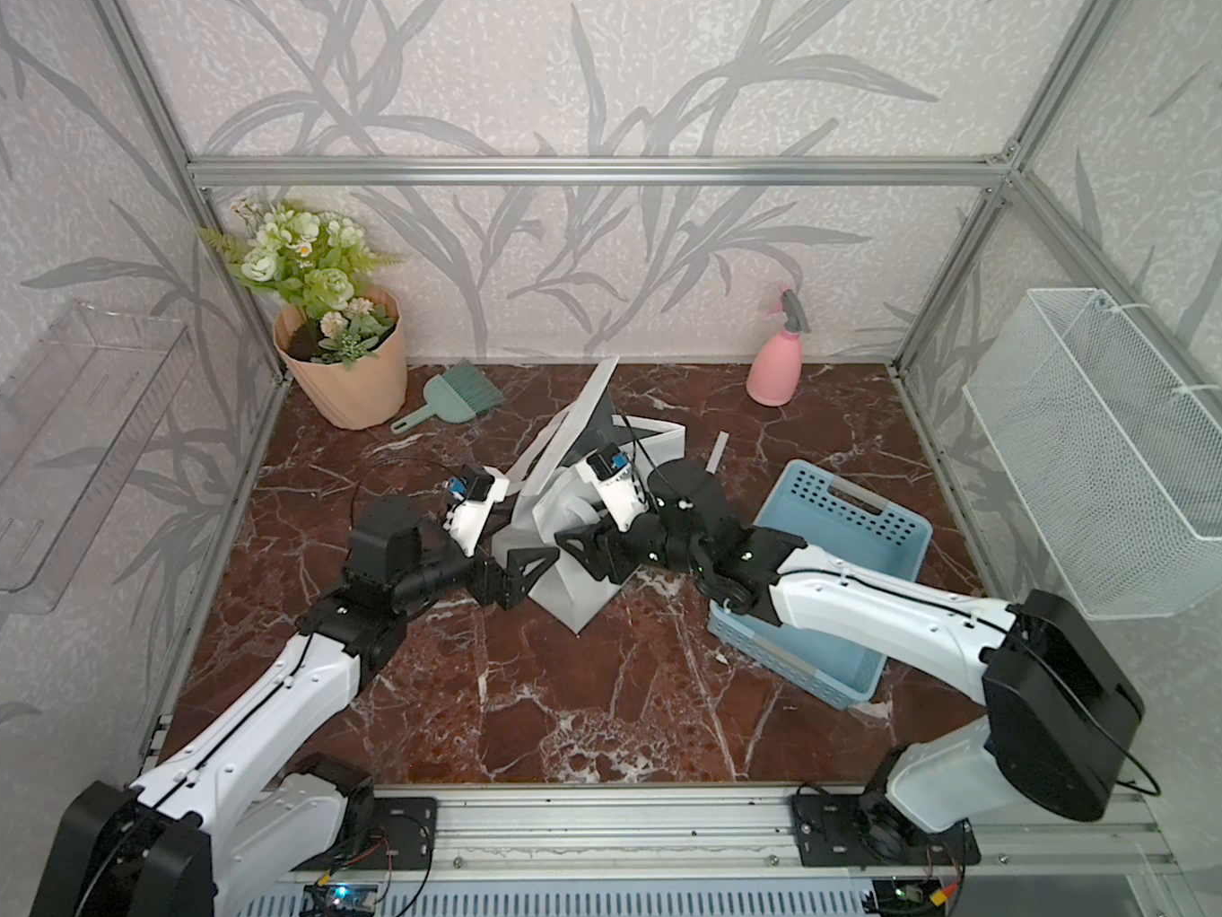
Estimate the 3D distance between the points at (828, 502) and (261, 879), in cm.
83.0
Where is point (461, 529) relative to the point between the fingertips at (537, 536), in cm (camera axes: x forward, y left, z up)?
-7.7, 7.9, 2.0
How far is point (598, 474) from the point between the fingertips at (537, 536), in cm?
12.2
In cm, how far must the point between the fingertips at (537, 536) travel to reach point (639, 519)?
12.8
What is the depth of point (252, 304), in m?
1.137
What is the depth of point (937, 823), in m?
0.609
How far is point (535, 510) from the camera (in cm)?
75.7
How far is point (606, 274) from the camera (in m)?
1.136
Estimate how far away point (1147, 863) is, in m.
0.734
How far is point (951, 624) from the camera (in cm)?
48.4
